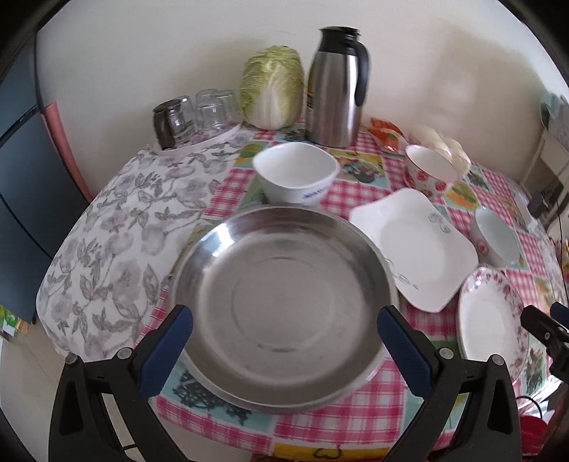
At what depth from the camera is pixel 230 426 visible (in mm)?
142

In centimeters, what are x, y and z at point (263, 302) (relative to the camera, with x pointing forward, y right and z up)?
(23.0, -2.2, -6.3)

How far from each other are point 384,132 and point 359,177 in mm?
172

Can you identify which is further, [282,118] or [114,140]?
[114,140]

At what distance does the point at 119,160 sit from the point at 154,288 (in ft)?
3.150

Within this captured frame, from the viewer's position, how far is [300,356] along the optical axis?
0.193 m

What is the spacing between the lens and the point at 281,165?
32.9cm

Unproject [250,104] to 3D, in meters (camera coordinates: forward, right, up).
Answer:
(0.409, -0.073, 0.311)

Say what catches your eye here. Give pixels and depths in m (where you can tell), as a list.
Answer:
- grey floral cloth [117,227]: 0.302 m
- square white plate [416,245]: 0.265 m
- strawberry-patterned bowl [430,171]
- pale blue bowl [496,236]
- cabbage [271,92]: 0.374 m
- large steel plate [285,295]: 0.235 m

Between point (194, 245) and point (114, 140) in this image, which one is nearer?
point (194, 245)

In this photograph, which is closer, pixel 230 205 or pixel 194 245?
pixel 194 245

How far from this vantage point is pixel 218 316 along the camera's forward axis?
21.8 centimetres

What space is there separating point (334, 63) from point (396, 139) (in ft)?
0.688

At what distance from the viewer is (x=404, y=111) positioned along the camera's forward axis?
0.474 meters

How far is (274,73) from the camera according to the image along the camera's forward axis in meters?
0.339

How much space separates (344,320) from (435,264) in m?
0.156

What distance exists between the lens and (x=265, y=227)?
10.95 inches

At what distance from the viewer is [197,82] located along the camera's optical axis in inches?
19.87
